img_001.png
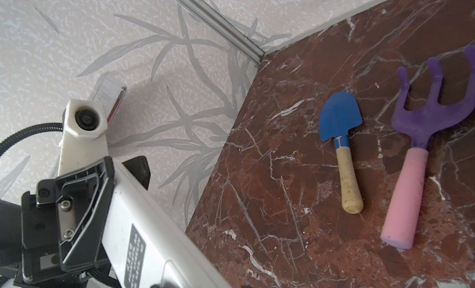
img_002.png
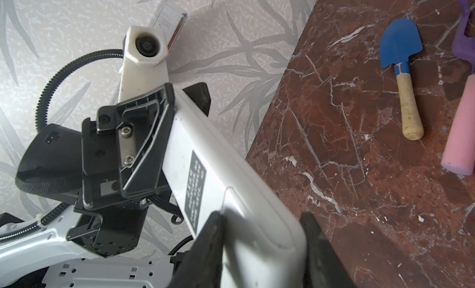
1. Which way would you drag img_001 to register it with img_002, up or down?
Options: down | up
up
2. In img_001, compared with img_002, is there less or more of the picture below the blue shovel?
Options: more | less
less
